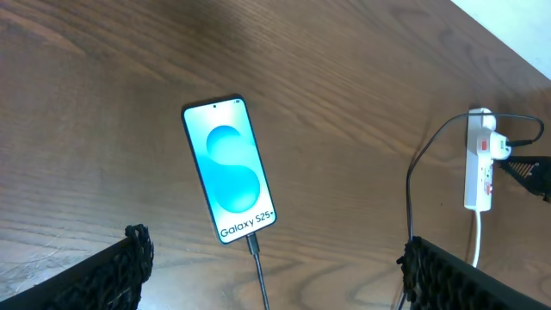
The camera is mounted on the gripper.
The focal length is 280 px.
<question>Please tell me the depth of the spot at pixel (282, 263) as seen from the camera.
(A) 8 inches (B) 23 inches (C) 14 inches</question>
<answer>(C)</answer>
<question>Measure the spot at pixel (462, 29) to the spot at pixel (290, 119), straight line.
(A) 19 inches (B) 12 inches (C) 5 inches (D) 7 inches</question>
<answer>(A)</answer>
<question>What is the depth value of the spot at pixel (5, 216)?
(A) 17 inches (B) 9 inches</question>
<answer>(B)</answer>
<question>ok so the spot at pixel (510, 232) and the spot at pixel (360, 280), which one is further away from the camera in this shot
(A) the spot at pixel (360, 280) (B) the spot at pixel (510, 232)</question>
<answer>(B)</answer>
<question>is the camera less than 30 inches away from the spot at pixel (290, 119)
(A) Yes (B) No</question>
<answer>(A)</answer>
